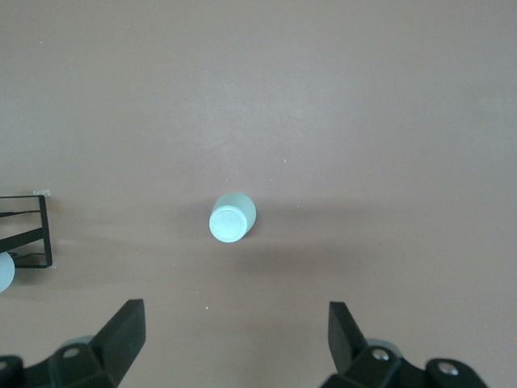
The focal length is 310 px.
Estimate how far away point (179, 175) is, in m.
0.538
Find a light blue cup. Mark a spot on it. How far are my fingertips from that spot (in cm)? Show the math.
Where the fingertips would meet: pixel (239, 309), depth ≈ 16.4 cm
Light blue cup: pixel (234, 213), depth ≈ 45.7 cm
Forward = object depth - fingertip depth = 45.7 - 16.4 = 29.3 cm
Right of the fingertips ≈ -2.7 cm
Down from the fingertips ≈ -3.3 cm
Straight-line distance = √(forward² + right² + down²) = √(29.3² + (-2.7)² + (-3.3)²) = 29.6 cm
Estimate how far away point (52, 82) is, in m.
0.524
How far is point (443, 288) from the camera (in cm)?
54.8
